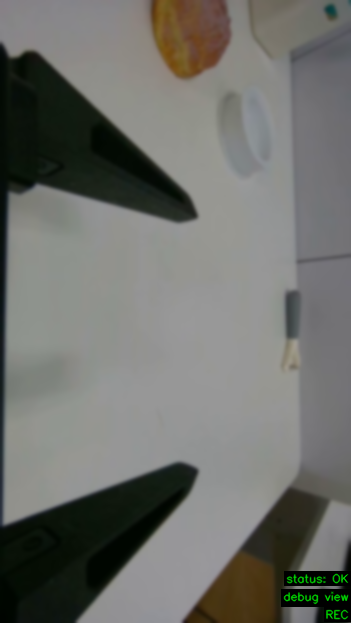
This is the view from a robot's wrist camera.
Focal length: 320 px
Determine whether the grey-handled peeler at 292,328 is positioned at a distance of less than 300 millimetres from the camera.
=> no
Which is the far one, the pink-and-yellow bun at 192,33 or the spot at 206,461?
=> Measured from the camera, the farther of the pink-and-yellow bun at 192,33 and the spot at 206,461 is the spot at 206,461.
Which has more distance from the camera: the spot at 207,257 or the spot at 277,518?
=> Seen from the camera, of the spot at 277,518 and the spot at 207,257 the further one is the spot at 277,518.
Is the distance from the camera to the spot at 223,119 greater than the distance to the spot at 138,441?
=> yes
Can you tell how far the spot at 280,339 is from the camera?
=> The spot at 280,339 has a depth from the camera of 542 millimetres.
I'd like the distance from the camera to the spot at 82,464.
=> The z-distance from the camera to the spot at 82,464 is 233 millimetres.
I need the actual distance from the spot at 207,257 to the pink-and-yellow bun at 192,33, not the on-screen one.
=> As the crow flies, the spot at 207,257 to the pink-and-yellow bun at 192,33 is 206 millimetres.
